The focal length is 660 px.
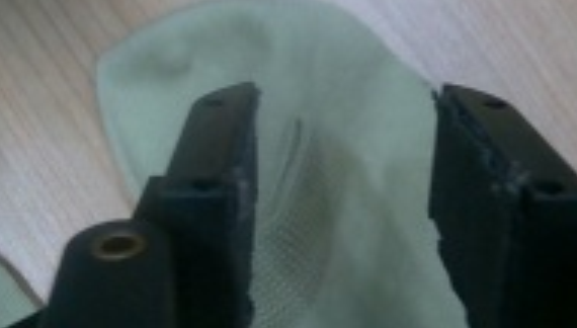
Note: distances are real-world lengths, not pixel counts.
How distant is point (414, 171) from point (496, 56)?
38mm

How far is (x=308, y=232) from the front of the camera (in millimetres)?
153

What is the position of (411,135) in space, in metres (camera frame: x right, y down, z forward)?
(0.029, -0.007, 0.158)

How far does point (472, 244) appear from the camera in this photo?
8.7cm

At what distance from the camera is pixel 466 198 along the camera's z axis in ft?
0.29

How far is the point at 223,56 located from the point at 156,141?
26mm

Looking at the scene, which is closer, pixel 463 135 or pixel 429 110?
pixel 463 135

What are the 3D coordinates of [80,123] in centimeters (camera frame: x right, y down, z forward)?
(-5.0, -1.0, 15.7)

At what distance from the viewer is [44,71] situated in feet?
0.52

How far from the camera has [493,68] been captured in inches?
6.47

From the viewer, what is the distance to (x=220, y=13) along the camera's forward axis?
163mm

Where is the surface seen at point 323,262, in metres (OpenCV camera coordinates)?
(0.008, 0.022, 0.152)

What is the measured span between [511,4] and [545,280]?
0.11 m

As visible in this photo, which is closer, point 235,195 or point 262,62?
point 235,195

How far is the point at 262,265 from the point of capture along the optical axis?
0.15 metres

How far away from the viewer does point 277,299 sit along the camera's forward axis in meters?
0.15

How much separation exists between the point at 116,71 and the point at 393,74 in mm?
68

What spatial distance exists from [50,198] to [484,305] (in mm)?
106

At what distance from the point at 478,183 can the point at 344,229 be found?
0.07 meters

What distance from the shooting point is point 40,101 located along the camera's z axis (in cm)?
15.8

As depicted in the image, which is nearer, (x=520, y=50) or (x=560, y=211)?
(x=560, y=211)
